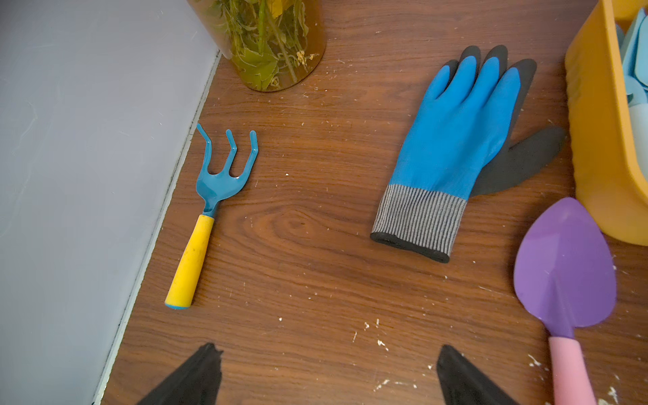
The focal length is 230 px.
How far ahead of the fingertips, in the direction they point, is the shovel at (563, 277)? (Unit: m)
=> around 0.092m
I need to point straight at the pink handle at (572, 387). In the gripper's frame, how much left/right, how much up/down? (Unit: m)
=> 0.183m right and 0.090m down
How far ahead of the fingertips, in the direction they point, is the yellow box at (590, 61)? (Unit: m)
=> around 0.183m
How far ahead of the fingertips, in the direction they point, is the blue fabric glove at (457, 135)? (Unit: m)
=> around 0.189m
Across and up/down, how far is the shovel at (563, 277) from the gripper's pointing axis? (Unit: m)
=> 0.208m right and 0.042m down
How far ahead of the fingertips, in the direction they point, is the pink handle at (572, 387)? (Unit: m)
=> around 0.034m
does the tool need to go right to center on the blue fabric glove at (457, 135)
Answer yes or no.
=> yes
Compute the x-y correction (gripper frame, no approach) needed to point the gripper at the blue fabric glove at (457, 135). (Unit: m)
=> 0.141m right and 0.053m up
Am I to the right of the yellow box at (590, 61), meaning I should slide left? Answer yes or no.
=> no
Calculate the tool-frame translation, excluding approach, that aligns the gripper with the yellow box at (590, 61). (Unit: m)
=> 0.242m right and 0.116m up
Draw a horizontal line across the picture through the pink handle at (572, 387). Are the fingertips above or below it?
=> above
